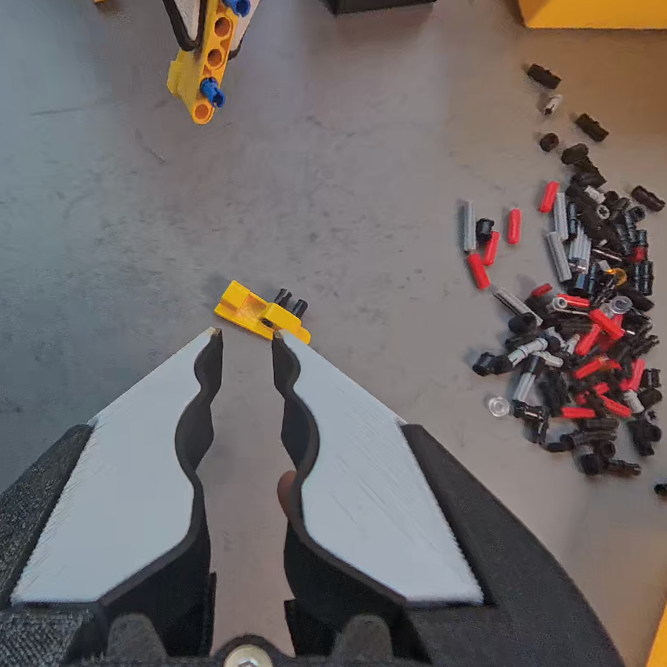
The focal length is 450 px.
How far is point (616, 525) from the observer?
0.699 ft

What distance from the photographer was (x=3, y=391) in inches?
5.49

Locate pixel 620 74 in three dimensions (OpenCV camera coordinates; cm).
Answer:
(14.3, -13.2, 28.8)

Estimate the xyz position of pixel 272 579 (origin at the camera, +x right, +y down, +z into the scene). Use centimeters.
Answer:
(-2.4, 9.1, 15.6)

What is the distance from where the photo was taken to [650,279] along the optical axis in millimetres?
247

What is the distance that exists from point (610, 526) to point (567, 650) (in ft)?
0.59

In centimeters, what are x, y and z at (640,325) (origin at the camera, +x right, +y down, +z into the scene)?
(13.4, 0.0, 23.8)

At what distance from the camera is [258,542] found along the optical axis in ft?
0.52

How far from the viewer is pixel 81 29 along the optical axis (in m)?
0.19

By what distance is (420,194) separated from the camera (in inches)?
8.82

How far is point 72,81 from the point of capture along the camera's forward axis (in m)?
0.18

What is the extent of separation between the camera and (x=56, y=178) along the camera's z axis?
16.6 cm

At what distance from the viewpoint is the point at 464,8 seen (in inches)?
10.36
